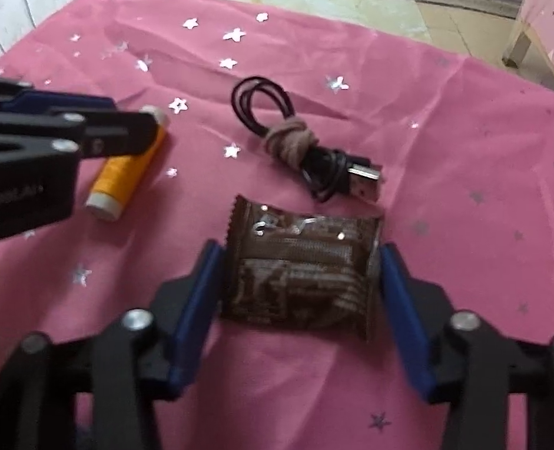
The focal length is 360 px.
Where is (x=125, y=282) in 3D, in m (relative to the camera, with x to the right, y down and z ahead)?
(-0.059, 0.024, 0.132)

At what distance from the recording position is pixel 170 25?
21.9cm

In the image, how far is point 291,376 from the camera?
11.3 centimetres

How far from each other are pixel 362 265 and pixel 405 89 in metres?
0.112

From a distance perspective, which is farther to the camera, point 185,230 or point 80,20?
point 80,20

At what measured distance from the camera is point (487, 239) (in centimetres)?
13.3

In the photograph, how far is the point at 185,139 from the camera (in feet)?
0.544

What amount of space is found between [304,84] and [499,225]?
121mm

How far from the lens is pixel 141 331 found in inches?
3.10

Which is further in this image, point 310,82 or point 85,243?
point 310,82

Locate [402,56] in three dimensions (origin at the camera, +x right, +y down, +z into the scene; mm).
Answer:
(75, -99, 190)

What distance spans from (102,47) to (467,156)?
243 millimetres

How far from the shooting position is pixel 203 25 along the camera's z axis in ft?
0.710

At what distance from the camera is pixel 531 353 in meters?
0.067

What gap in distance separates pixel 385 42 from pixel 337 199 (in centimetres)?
12.3

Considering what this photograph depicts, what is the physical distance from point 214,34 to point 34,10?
160.2 cm

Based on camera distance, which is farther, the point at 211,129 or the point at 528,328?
the point at 211,129

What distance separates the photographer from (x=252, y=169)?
15.5 cm

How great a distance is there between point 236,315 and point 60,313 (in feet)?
0.238

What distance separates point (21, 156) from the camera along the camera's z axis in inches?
2.47

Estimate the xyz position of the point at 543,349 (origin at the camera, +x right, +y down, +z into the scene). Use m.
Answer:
(0.063, 0.033, 0.067)

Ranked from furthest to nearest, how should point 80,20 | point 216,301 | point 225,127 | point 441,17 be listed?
point 441,17 > point 80,20 > point 225,127 > point 216,301

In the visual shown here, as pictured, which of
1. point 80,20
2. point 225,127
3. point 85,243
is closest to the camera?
point 85,243
